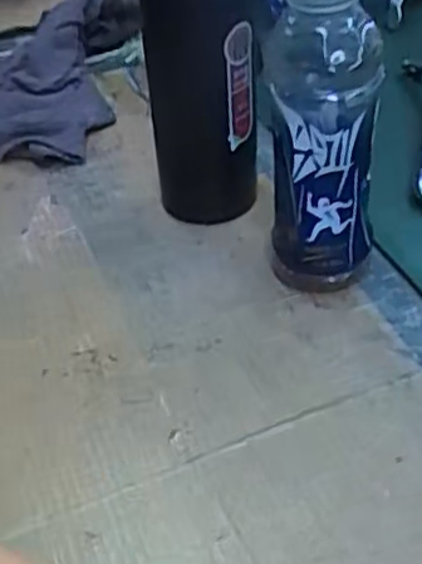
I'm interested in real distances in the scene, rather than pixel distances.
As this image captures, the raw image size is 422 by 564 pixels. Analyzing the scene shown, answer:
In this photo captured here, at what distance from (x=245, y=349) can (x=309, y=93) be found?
171 millimetres

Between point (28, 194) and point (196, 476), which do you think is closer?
point (196, 476)

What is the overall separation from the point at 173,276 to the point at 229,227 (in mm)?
65

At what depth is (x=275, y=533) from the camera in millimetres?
425

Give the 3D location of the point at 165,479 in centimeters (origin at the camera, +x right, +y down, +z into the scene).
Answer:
(-2.6, 11.4, 45.4)

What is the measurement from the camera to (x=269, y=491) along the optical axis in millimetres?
444

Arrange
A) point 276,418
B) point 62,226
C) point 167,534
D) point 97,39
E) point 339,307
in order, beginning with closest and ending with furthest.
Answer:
1. point 167,534
2. point 276,418
3. point 339,307
4. point 62,226
5. point 97,39

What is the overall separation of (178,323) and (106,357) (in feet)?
0.178

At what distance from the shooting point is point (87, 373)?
51.9 cm

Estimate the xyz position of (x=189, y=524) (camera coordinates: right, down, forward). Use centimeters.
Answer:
(-1.2, 13.3, 43.1)

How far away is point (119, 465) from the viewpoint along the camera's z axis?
0.461 metres

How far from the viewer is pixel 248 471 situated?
1.491 feet

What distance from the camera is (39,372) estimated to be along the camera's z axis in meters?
0.517

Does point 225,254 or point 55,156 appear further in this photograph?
point 55,156

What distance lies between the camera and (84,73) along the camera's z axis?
2.534ft

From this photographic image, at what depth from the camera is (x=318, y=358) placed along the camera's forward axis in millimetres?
509

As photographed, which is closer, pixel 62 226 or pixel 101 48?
pixel 62 226

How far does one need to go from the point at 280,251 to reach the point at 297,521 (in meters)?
0.195

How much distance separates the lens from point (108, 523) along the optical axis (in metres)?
0.434

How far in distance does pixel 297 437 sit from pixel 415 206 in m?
0.237

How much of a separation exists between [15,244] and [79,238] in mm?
51

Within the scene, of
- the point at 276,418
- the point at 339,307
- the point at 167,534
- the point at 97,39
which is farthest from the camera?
the point at 97,39

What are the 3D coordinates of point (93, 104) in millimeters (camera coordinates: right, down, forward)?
(-109, -164, 739)
